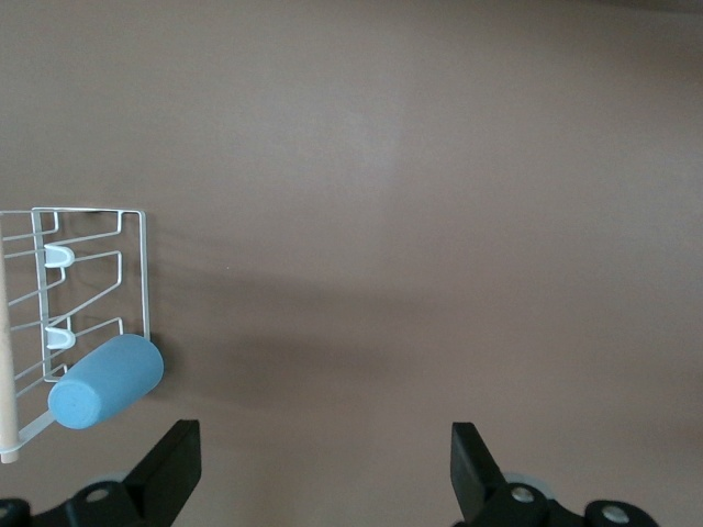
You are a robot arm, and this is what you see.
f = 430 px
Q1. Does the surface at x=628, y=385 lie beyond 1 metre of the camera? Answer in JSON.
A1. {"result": false}

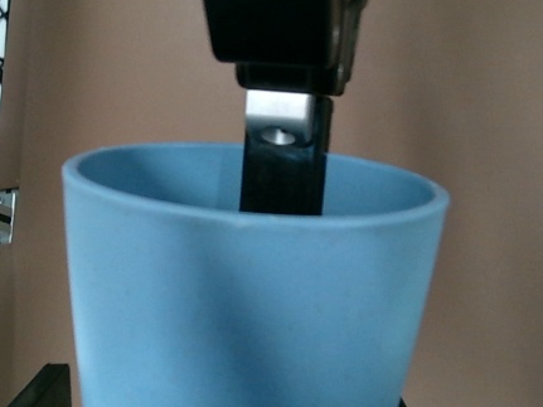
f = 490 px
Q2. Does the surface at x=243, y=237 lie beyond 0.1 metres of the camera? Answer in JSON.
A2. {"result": false}

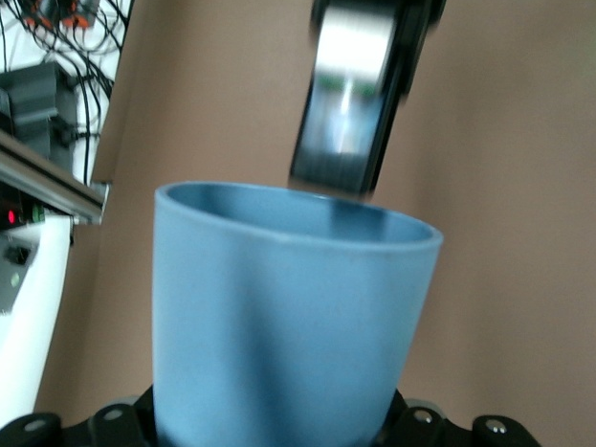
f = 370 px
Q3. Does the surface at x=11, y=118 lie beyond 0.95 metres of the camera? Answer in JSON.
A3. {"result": false}

